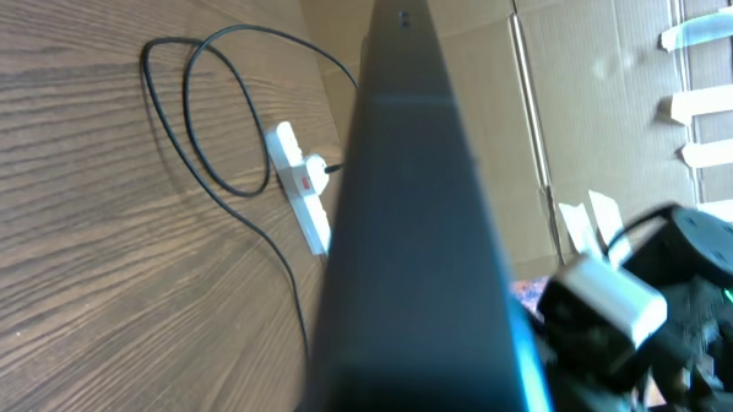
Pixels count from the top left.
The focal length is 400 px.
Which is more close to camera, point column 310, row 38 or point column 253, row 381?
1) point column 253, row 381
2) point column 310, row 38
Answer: 1) point column 253, row 381
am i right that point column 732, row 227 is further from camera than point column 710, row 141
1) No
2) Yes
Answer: 1) No
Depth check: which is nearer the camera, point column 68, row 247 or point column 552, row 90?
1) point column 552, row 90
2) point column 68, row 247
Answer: 2) point column 68, row 247
